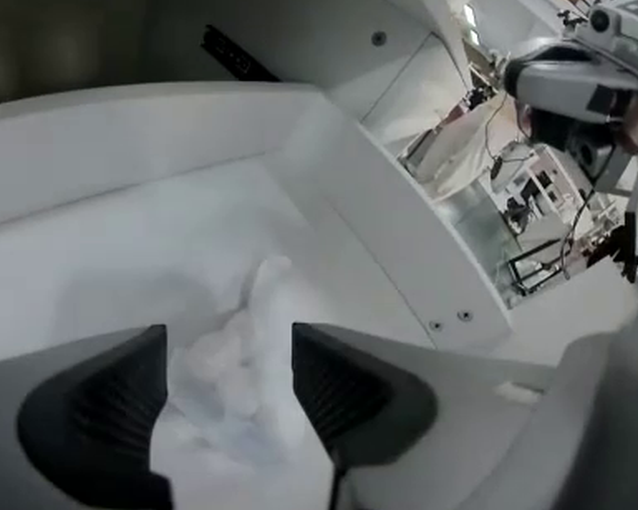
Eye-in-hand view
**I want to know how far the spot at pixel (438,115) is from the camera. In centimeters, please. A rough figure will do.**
49

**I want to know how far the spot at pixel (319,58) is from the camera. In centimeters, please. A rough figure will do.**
21

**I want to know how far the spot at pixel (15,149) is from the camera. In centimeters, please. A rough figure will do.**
5

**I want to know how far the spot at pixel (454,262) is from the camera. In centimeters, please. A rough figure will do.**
23

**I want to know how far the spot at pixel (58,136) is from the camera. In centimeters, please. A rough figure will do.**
7

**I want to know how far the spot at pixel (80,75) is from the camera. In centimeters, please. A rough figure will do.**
26

